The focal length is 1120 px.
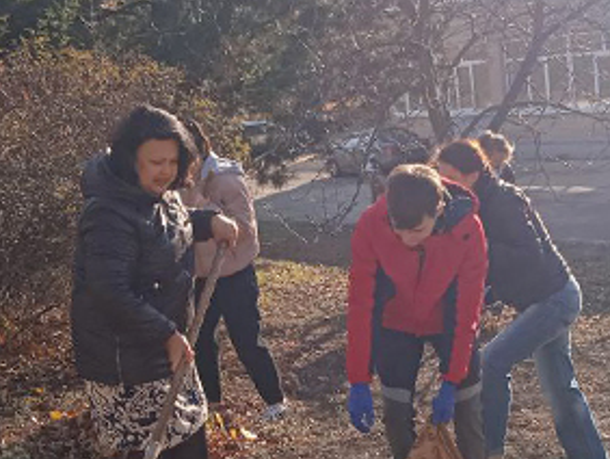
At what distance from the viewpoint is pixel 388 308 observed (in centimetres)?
457

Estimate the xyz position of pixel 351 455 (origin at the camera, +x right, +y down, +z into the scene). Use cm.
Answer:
(25, 121, 592)

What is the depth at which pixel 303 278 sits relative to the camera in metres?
12.0

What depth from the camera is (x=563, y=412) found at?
5.40 meters

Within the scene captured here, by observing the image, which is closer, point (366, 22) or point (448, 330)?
point (448, 330)

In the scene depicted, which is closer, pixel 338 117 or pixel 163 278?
pixel 163 278

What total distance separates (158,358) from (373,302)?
0.92m

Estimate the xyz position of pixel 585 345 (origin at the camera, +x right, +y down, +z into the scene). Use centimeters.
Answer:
(213, 88, 846)

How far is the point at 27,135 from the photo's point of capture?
7.23m

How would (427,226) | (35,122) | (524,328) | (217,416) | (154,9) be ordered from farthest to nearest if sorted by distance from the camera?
1. (154,9)
2. (35,122)
3. (217,416)
4. (524,328)
5. (427,226)

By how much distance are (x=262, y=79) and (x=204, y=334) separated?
709 cm

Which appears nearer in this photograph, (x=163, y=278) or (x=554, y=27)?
(x=163, y=278)

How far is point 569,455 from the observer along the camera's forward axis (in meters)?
5.48

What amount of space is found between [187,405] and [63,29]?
26.2 ft

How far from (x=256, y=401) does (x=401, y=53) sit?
4.43 meters

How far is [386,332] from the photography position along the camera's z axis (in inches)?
181

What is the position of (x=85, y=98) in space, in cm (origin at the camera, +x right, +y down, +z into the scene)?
(-157, -93, 815)

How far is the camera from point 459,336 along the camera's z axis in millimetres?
4483

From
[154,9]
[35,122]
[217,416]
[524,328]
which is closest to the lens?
[524,328]

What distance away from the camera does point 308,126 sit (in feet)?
37.7

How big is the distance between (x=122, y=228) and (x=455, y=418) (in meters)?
1.68

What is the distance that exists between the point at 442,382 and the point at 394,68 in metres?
6.16

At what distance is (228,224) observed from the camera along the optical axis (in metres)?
4.66
